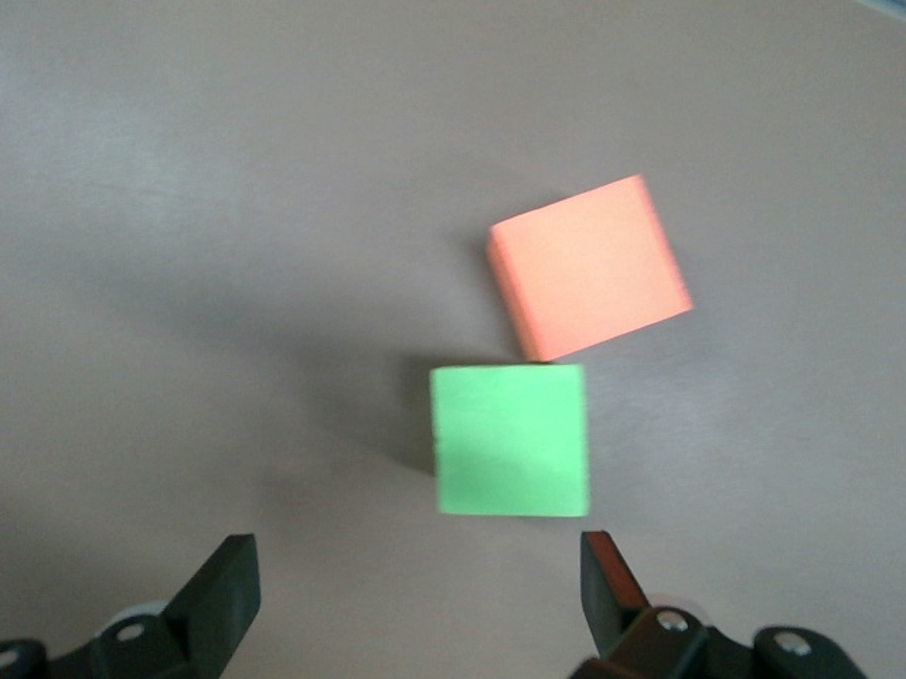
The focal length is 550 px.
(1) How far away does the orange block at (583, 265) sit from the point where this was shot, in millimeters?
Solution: 216
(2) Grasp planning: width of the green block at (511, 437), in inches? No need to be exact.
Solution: 2
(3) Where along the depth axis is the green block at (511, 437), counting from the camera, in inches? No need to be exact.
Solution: 8
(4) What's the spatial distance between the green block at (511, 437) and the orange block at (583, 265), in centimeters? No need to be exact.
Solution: 7
